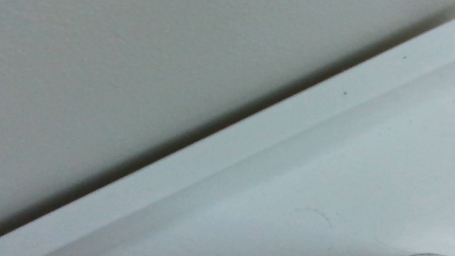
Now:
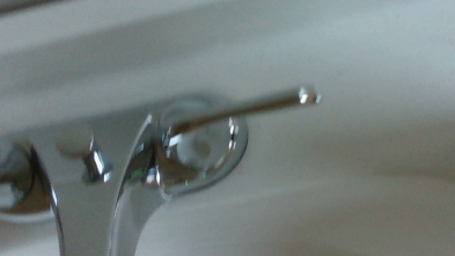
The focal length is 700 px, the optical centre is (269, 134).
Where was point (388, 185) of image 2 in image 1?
out of view
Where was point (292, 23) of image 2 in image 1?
[165, 224]
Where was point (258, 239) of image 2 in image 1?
out of view
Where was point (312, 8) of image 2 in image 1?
[178, 210]
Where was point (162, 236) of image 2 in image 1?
out of view
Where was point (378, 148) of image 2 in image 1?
out of view
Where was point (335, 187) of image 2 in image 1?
out of view
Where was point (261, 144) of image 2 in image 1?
out of view
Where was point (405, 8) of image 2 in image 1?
[265, 188]
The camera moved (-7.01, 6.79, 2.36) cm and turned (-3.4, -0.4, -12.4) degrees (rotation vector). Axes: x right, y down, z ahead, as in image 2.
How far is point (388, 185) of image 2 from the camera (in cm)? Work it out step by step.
Same point in image 1: out of view, so can't triangulate
Depth ≈ 34.0 cm
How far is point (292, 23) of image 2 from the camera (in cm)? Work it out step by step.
Same point in image 1: (165, 224)
Lens distortion: small
Corrected for the turn = (165, 224) rotated by (3.4, 0.4, 12.4) degrees = (158, 159)
Parallax in y = 159 - 23 = 136 px
Pixels from centre = 159 - 134 = 25 px
Depth = (focal length × move down - pixels from centre × move ahead) / parallax = (700 × 6.79 - 25 × 2.36) / 136 = (4753 - 59) / 136 = 4694 / 136 = 34.5 cm
